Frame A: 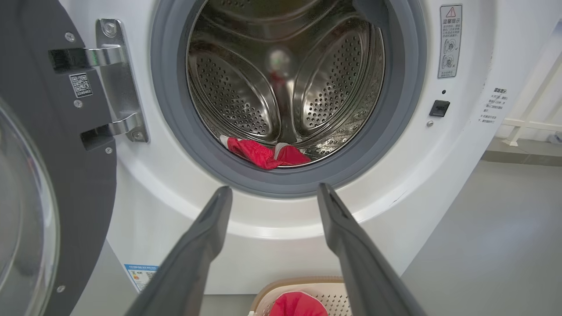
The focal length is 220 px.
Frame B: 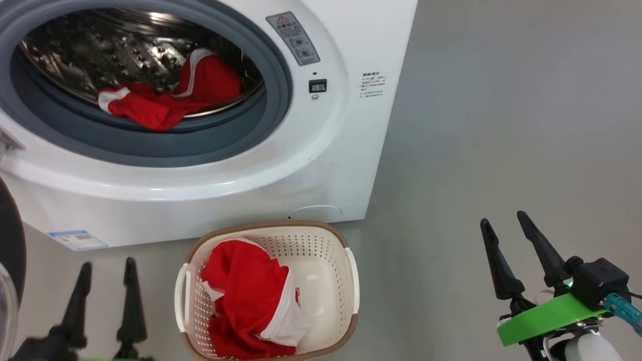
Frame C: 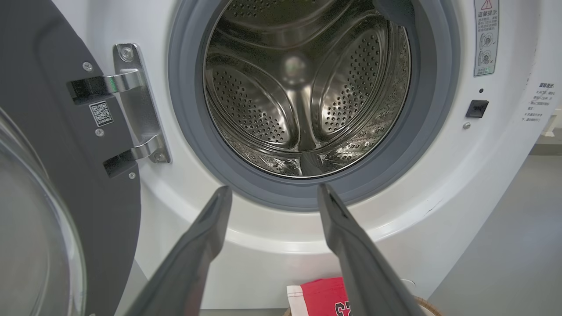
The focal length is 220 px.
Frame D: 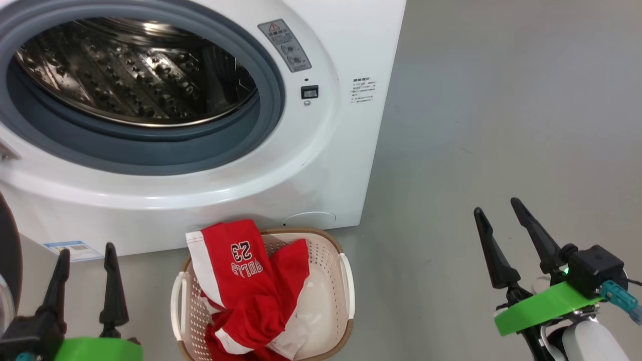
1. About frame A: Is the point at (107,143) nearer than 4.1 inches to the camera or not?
no
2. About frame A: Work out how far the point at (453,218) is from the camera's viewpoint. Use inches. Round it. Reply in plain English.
The range from the camera to the point at (453,218) is 28 inches.
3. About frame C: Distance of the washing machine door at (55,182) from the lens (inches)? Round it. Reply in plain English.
The washing machine door at (55,182) appears at a camera distance of 6 inches.
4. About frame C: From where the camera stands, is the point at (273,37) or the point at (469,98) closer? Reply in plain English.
Looking at the point at (273,37) and the point at (469,98), what sits nearer the lens is the point at (469,98).
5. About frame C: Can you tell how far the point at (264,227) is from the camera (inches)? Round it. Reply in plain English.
In camera coordinates, the point at (264,227) has a depth of 13 inches.
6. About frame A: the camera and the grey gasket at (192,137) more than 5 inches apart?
yes
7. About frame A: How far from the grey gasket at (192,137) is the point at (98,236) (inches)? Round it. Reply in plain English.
The segment joining the point at (98,236) and the grey gasket at (192,137) has a length of 6 inches.
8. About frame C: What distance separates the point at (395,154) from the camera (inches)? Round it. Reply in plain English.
The z-distance from the camera to the point at (395,154) is 11 inches.
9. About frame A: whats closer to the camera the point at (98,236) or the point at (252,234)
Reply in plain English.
Between the point at (98,236) and the point at (252,234), the lens is nearest to the point at (98,236).
